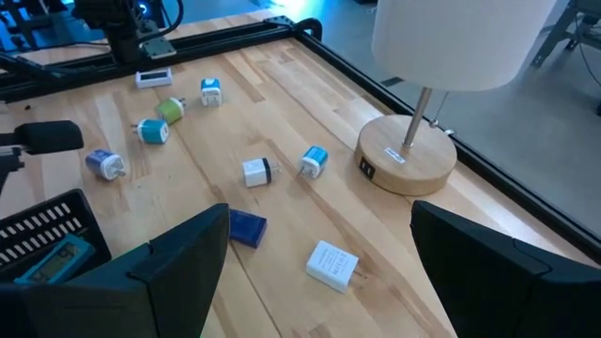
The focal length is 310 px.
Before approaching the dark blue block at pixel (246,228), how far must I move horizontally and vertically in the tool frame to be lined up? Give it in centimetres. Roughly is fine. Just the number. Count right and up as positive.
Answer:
(-7, -13)
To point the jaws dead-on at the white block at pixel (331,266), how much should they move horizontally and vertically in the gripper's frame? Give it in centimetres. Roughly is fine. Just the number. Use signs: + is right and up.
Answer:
(+2, -15)
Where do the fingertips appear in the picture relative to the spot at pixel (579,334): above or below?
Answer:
above
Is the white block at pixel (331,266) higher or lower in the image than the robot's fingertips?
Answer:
lower
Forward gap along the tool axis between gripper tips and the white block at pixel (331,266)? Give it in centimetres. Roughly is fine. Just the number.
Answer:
17
